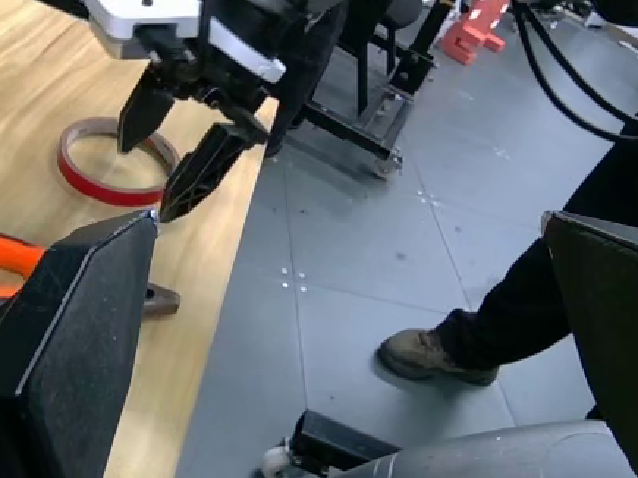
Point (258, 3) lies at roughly 294mm from the camera.
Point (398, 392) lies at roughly 1133mm from the camera.
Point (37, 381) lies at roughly 62mm from the camera.
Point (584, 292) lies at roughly 96mm from the camera.
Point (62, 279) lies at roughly 72mm from the camera.
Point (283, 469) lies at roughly 897mm from the camera.
